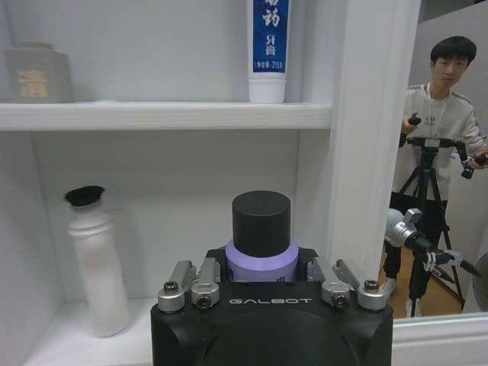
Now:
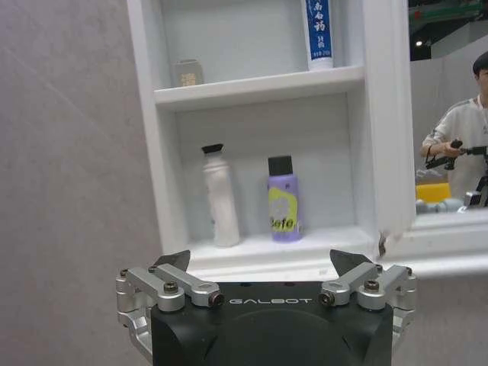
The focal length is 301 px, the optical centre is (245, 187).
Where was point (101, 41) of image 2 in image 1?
out of view
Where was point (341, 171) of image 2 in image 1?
hidden
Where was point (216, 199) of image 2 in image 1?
[90, 274]
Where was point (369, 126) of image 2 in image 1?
[326, 205]
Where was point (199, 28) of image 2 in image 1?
out of view
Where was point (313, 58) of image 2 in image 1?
[255, 70]
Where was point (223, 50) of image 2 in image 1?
[113, 27]
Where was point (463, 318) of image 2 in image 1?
out of view
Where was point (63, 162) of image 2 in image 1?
out of view
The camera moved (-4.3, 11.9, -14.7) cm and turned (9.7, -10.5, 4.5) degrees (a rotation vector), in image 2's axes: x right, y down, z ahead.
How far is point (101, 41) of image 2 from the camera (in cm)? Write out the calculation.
Match in image 1: out of view, so can't triangulate
Depth ≈ 46.6 cm
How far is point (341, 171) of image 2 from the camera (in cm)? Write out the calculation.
Match in image 1: hidden, so can't triangulate
Depth ≈ 47.2 cm
